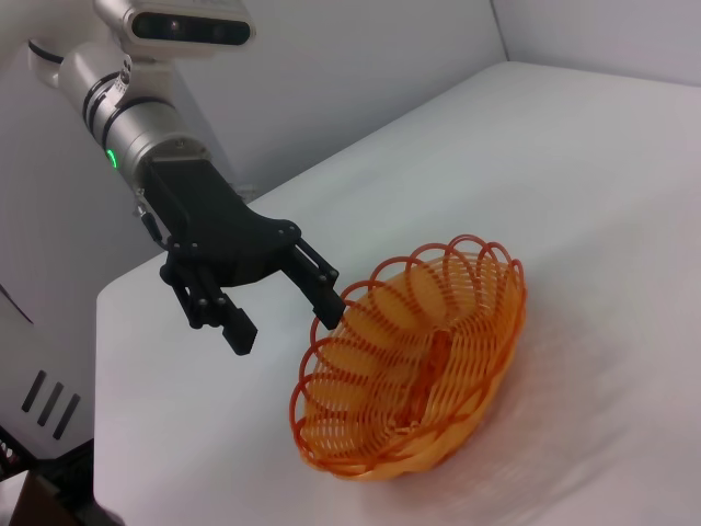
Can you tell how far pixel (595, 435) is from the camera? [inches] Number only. 13.4
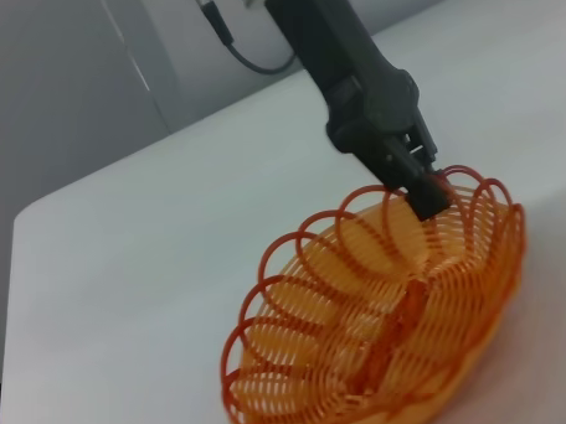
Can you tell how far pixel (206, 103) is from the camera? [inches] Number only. 34.4
